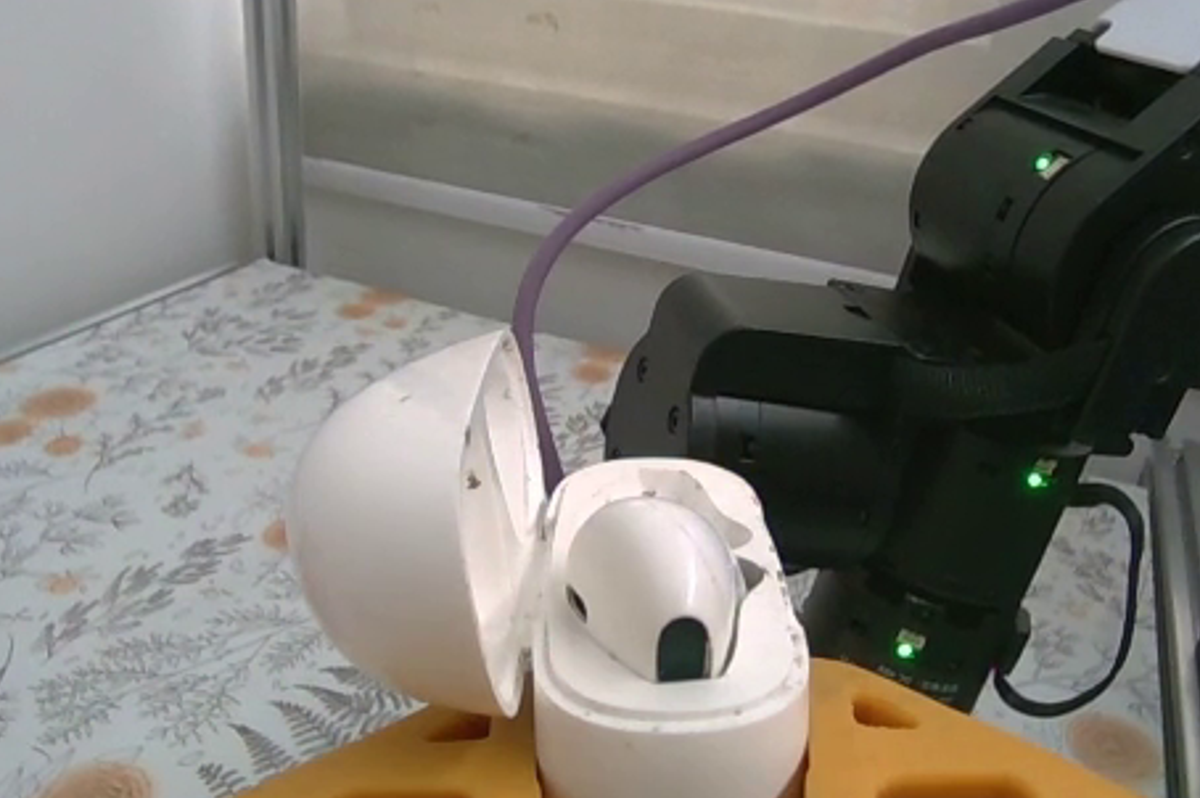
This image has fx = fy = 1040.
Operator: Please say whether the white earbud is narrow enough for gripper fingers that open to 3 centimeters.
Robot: yes
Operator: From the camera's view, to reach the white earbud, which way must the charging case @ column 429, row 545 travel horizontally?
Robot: right
